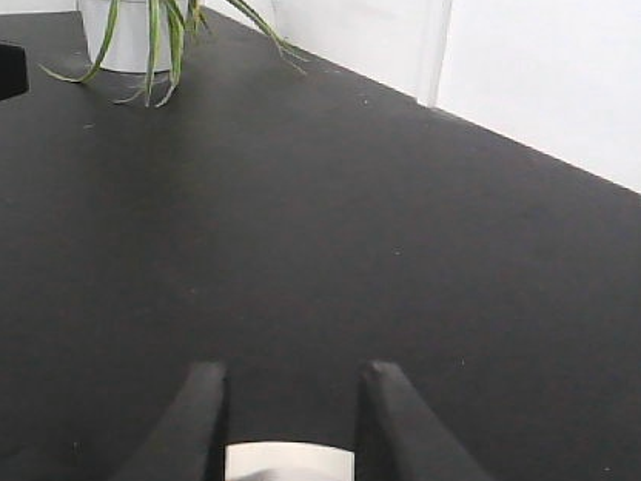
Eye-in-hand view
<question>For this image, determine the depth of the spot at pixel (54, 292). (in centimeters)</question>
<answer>Around 58.8 cm.</answer>
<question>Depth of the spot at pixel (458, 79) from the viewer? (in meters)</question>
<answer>Around 1.058 m.</answer>
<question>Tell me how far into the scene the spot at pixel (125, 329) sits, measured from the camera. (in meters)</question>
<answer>Around 0.550 m.</answer>
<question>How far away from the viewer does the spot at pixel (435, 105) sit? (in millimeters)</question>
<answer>Around 1107 mm.</answer>
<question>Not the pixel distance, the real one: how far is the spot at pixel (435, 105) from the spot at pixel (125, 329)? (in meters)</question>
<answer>Around 0.688 m.</answer>
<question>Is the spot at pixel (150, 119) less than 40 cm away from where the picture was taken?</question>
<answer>No.</answer>
